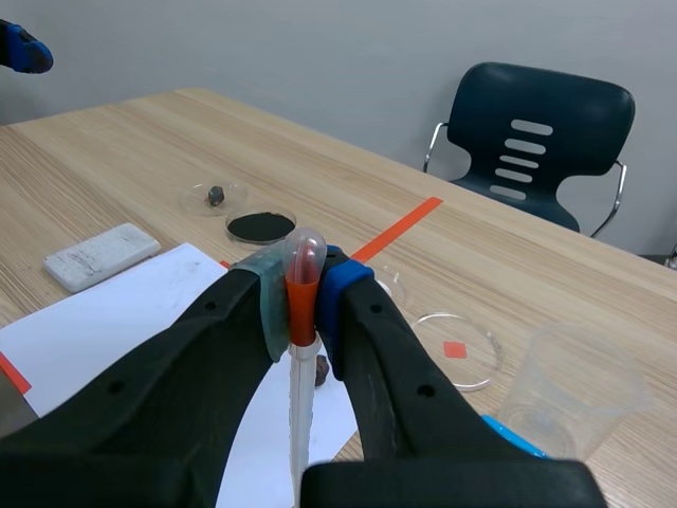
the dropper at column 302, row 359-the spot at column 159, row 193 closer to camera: The dropper at column 302, row 359
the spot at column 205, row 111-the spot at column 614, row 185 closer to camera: The spot at column 205, row 111
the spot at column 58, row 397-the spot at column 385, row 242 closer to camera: The spot at column 58, row 397
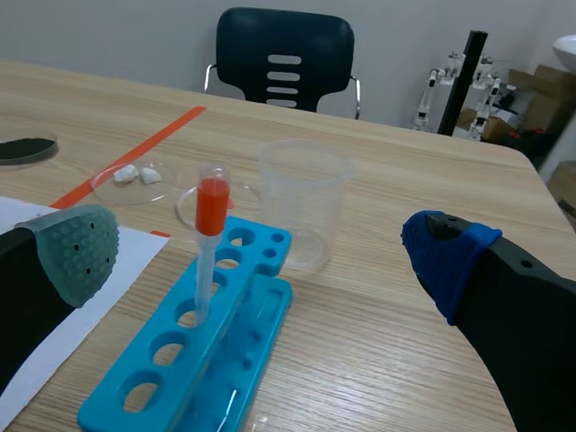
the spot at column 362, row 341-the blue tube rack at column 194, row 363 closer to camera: The blue tube rack at column 194, row 363
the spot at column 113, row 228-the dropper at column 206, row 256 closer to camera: The spot at column 113, row 228
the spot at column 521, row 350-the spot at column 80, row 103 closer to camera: The spot at column 521, row 350
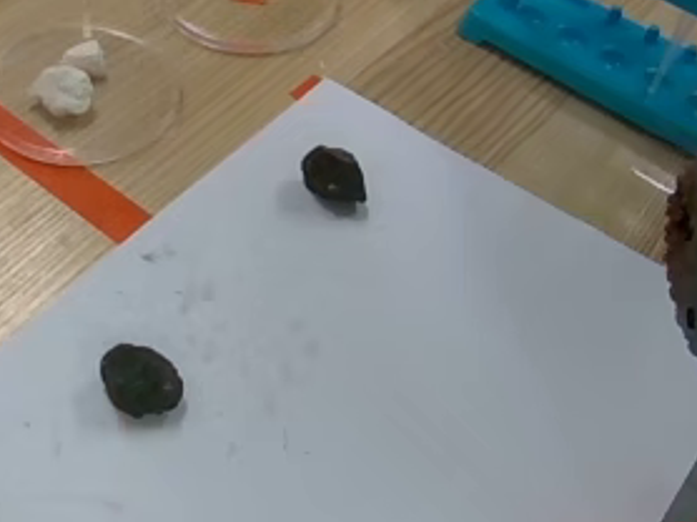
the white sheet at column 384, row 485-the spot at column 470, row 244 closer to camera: The white sheet at column 384, row 485
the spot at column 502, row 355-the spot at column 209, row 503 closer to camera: The spot at column 209, row 503
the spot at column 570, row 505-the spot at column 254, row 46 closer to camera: The spot at column 570, row 505
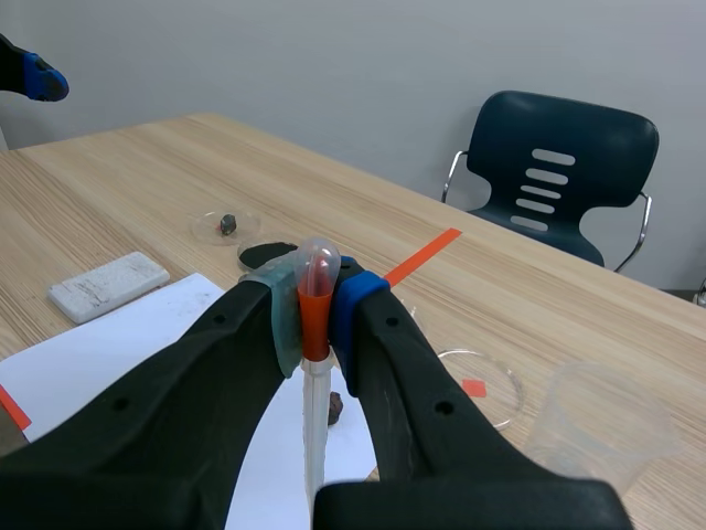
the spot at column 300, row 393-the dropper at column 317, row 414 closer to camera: The dropper at column 317, row 414
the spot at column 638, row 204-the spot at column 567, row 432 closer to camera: The spot at column 567, row 432
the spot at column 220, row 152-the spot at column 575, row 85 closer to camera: The spot at column 220, row 152
